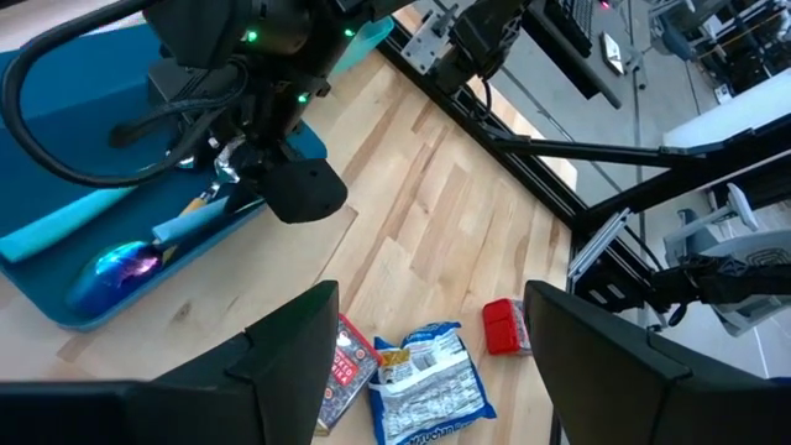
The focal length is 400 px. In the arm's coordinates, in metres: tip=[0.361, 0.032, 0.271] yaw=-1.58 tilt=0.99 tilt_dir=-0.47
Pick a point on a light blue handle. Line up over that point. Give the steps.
Light blue handle: pixel (22, 242)
Going straight down, the gripper lands at: (214, 393)
Error right in the image ≈ -0.148 m
Error up in the image ≈ 0.087 m
Image right, in the arm's axes = (cos(yaw), sin(yaw)) = (cos(-1.58), sin(-1.58)) = (-0.009, -1.000)
Image up, in the arm's axes = (-sin(yaw), cos(yaw)) = (1.000, -0.009)
Move = error right × image right + error up × image up = -0.148 × (-0.009, -1.000) + 0.087 × (1.000, -0.009) = (0.088, 0.147) m
New position = tip + move = (0.361, 0.032) + (0.088, 0.147) = (0.449, 0.179) m
Distance to move = √(0.088² + 0.147²) = 0.171 m
Lined up before the move (within 0.02 m)? 0.171 ≥ 0.02, so no
